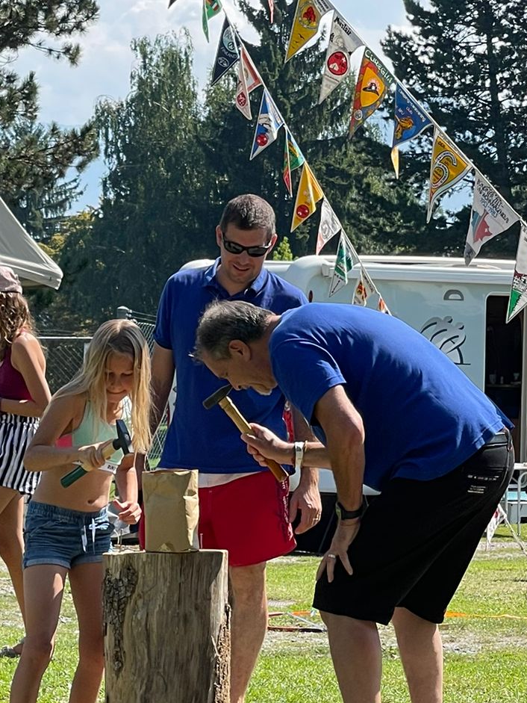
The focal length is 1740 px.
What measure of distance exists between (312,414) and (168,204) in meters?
55.7

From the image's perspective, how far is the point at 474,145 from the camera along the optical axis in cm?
4414

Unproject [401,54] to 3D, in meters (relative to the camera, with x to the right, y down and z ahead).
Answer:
(3.41, -7.33, 44.61)

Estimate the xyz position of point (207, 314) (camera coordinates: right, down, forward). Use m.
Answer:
(-0.17, -0.11, 5.34)

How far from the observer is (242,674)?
6585mm

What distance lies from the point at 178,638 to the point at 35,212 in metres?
65.7

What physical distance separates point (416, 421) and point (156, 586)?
999mm

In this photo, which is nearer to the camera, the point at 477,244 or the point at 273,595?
the point at 477,244

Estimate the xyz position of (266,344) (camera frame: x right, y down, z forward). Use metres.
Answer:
(0.01, -0.02, 5.31)

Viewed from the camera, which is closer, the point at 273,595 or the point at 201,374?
the point at 201,374

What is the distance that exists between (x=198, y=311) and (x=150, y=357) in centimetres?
28

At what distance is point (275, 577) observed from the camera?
13202mm

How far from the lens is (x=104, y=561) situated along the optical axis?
18.8 feet

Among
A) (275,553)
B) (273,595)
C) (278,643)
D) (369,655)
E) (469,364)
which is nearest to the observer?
(369,655)

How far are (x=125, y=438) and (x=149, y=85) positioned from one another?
60037 mm

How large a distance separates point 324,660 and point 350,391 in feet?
12.0

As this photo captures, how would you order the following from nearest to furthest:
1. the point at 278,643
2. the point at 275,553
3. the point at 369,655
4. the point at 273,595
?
1. the point at 369,655
2. the point at 275,553
3. the point at 278,643
4. the point at 273,595

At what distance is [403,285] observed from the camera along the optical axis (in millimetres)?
19851

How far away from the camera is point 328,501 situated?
15668 millimetres

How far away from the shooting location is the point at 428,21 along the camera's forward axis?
44.5m

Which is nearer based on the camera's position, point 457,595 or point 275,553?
point 275,553

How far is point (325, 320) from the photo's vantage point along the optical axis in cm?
533

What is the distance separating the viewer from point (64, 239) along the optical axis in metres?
67.8
